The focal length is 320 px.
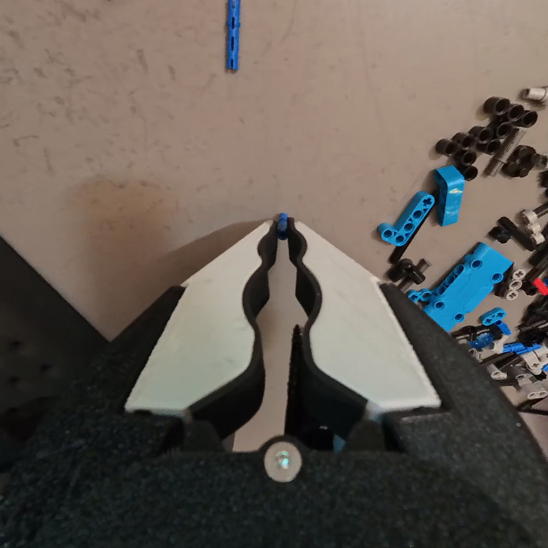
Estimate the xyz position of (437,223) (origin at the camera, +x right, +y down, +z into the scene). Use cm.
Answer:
(9.3, -3.0, 17.7)

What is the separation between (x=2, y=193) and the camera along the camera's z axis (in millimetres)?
165

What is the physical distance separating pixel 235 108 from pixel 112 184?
0.239 feet

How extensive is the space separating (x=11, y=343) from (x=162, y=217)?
0.378 ft

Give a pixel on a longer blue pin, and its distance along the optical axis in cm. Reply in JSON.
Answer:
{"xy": [233, 33], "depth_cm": 12.5}

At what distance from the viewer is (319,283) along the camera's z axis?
0.096 m

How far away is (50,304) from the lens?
19.3 cm

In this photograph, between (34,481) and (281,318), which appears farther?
(281,318)

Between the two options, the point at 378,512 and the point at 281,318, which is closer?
the point at 378,512

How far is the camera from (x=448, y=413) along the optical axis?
63mm

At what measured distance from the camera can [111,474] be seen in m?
0.057

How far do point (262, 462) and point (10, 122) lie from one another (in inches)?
7.09

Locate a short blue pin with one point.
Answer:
(282, 228)

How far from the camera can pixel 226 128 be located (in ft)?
0.490

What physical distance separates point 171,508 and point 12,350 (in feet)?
0.655

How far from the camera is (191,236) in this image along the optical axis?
18.0 centimetres

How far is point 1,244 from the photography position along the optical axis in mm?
176

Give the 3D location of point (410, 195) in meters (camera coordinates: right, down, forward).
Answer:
(0.074, -0.043, 0.168)
